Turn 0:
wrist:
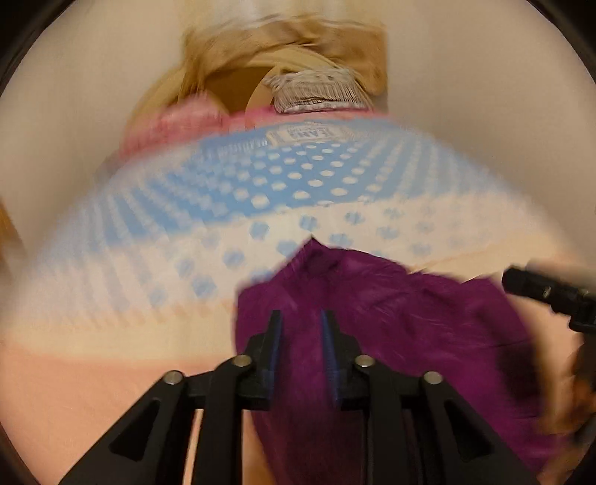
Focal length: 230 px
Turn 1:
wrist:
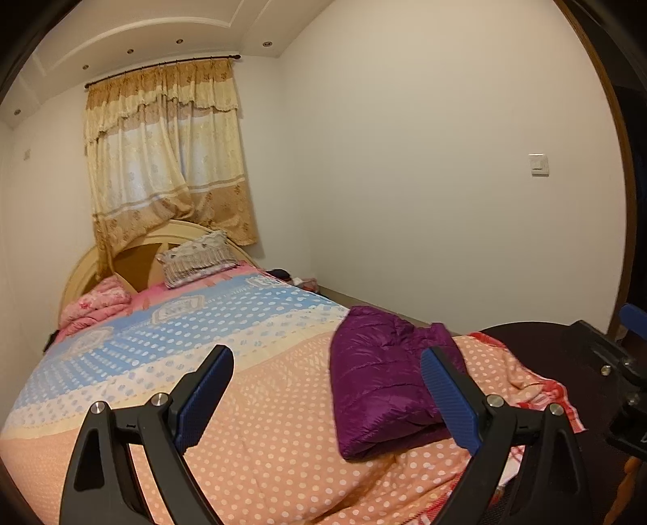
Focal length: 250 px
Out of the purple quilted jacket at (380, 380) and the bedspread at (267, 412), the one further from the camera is the bedspread.
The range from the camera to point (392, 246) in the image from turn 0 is 11.4 inches.
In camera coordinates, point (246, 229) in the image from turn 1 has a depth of 78.0 inches.
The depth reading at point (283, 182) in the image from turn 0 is 16.9 inches.
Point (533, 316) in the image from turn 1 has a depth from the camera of 32.5 inches.
